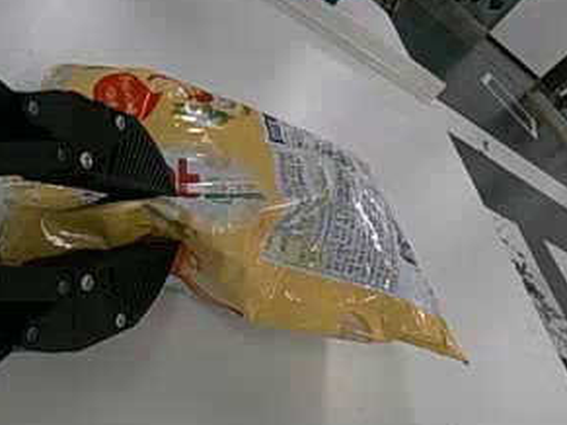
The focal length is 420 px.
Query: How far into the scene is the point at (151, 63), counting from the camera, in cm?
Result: Roughly 36.6 cm from the viewpoint.
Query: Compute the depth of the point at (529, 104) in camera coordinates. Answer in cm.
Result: The camera is 681.3 cm from the point at (529, 104).
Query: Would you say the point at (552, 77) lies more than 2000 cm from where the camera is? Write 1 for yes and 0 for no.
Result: 0
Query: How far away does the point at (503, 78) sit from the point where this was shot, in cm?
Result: Looks like 694.8 cm.
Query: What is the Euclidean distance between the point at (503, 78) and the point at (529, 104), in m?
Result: ~0.598 m
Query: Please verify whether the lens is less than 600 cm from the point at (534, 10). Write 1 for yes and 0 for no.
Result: 0
